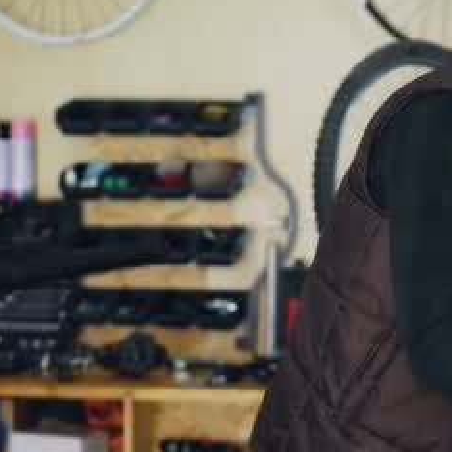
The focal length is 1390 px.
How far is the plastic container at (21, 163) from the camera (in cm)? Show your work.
Opposite edges: (23, 119), (23, 198)
Real span ≈ 22.5 cm
Apparent span = 198 − 119 = 79 px
Distance = focal length × real span ÷ apparent span = 1390 × 22.5 ÷ 79 = 395.9 cm
